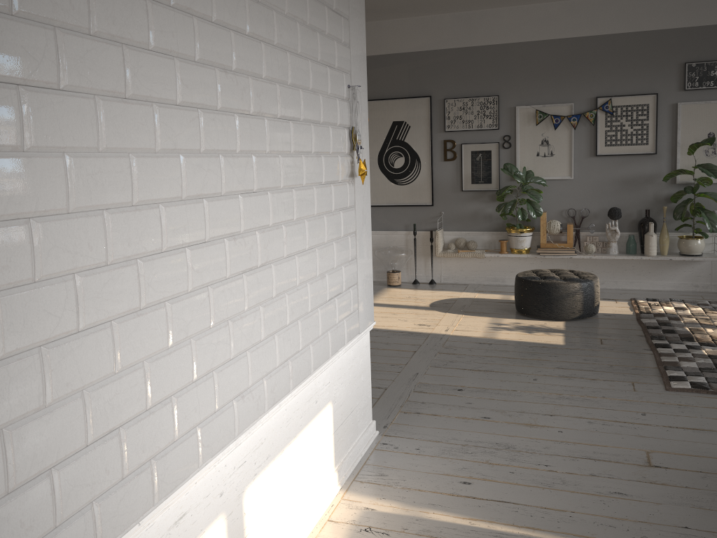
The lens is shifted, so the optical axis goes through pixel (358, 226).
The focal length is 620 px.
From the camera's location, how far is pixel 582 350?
4.48 metres

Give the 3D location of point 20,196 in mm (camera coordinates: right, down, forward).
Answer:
(-604, -54, 1108)

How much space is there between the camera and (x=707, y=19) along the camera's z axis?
19.7 ft

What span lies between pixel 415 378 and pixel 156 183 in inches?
113

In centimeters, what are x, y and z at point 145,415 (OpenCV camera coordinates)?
(-50, 44, 145)

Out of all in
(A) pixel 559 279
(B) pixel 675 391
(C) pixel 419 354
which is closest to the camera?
(B) pixel 675 391

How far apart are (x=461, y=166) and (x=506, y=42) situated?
1.40 m

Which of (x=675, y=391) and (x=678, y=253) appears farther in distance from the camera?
(x=678, y=253)

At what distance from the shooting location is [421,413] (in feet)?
11.3

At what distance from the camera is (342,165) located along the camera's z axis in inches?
105

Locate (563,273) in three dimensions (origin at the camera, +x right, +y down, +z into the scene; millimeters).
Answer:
(1852, 424, 5601)

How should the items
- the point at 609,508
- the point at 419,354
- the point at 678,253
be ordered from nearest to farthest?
the point at 609,508 < the point at 419,354 < the point at 678,253

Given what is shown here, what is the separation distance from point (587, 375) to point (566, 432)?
0.92 metres

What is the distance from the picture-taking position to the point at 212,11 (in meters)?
1.71

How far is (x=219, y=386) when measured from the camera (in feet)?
5.71

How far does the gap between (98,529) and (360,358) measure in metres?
1.79

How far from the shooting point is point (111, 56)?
1.33 metres

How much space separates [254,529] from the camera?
6.54 ft

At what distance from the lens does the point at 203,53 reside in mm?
1661

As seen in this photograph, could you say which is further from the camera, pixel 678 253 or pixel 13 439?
pixel 678 253

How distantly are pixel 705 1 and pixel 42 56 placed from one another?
6.53 m

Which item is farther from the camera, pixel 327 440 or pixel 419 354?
pixel 419 354

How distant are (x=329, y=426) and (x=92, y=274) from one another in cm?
159
